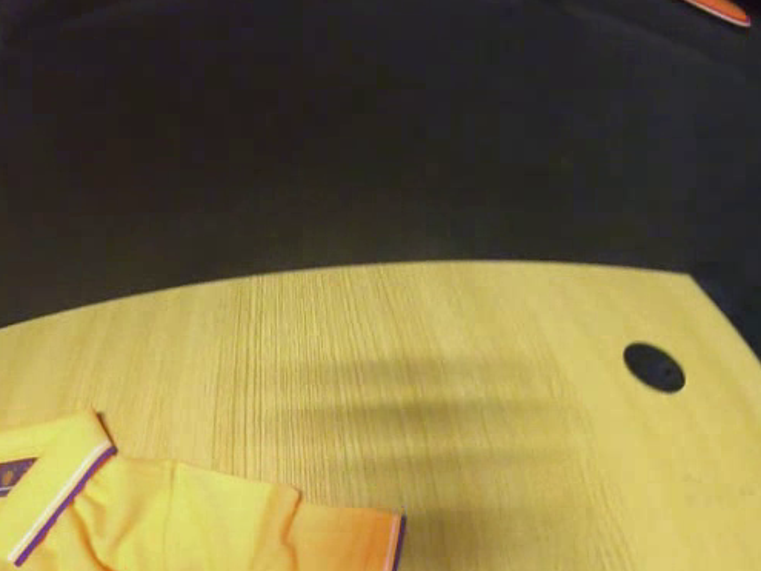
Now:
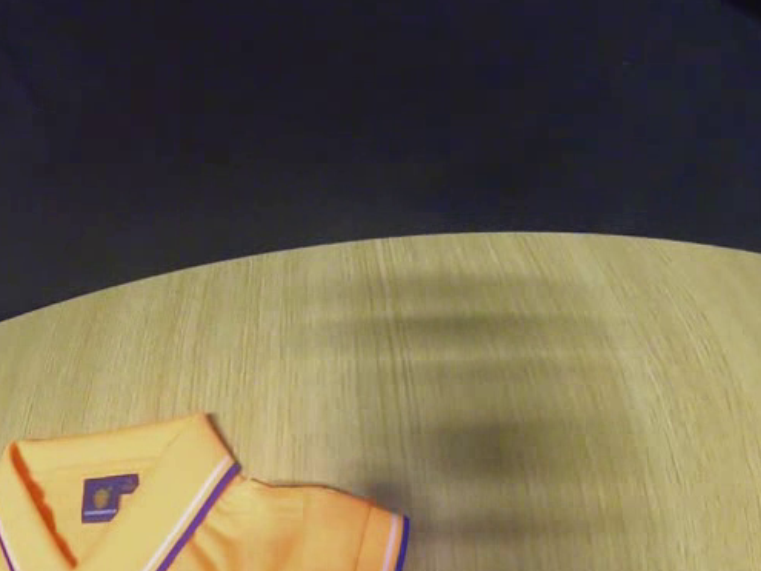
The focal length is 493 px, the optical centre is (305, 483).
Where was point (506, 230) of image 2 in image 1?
[363, 266]
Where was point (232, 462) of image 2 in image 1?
[110, 445]
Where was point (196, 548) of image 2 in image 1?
[73, 511]
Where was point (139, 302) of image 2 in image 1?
[60, 330]
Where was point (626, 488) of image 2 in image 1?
[440, 458]
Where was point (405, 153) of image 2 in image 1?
[270, 203]
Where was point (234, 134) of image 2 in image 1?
[139, 190]
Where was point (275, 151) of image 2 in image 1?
[170, 204]
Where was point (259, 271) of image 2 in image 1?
[156, 305]
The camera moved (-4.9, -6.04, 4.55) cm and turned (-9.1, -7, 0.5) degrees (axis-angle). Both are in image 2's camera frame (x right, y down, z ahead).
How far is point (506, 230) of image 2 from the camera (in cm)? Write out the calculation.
Same point in image 1: (363, 266)
Lens distortion: too large to triangulate
Depth ≈ 27.5 cm
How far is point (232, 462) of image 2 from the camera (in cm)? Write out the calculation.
Same point in image 1: (110, 445)
Lens distortion: too large to triangulate
Depth ≈ 25.1 cm
